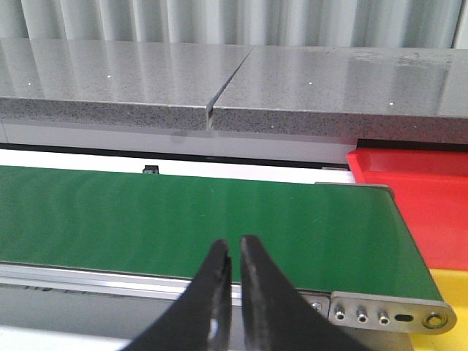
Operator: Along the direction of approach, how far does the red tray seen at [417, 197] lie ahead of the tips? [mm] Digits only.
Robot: 341
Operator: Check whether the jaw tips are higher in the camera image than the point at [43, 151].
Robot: No
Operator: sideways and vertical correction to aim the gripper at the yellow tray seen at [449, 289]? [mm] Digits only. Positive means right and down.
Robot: [188, 143]
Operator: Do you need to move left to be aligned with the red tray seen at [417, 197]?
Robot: No
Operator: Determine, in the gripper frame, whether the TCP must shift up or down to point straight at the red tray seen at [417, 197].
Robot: down
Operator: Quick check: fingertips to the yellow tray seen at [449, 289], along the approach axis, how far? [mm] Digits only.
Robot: 167
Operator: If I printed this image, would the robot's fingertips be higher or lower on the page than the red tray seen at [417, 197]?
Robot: Lower
